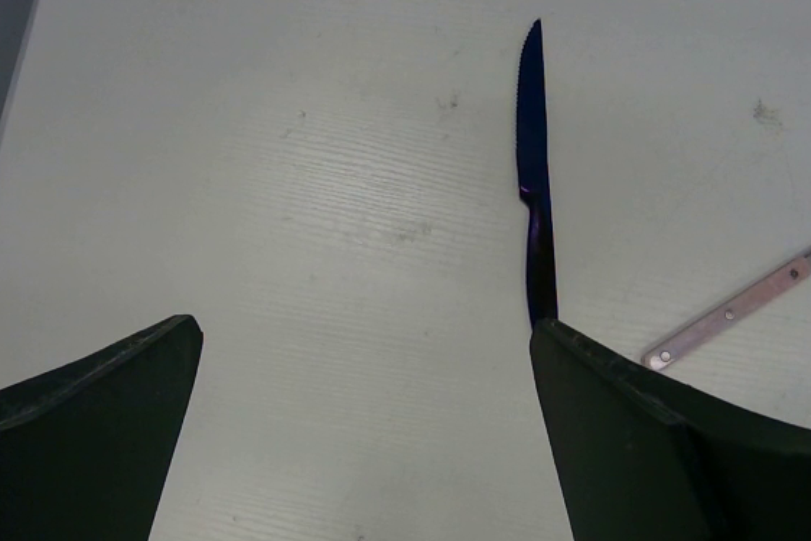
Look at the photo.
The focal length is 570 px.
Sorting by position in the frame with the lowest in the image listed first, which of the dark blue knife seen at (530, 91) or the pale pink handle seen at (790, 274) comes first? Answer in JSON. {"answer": "the pale pink handle"}
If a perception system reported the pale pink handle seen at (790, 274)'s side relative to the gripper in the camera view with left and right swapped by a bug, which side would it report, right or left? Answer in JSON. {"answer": "left"}
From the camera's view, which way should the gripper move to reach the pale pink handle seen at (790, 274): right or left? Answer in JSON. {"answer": "right"}
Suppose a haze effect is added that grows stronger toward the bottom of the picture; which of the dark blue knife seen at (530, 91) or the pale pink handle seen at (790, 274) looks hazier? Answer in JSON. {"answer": "the pale pink handle"}
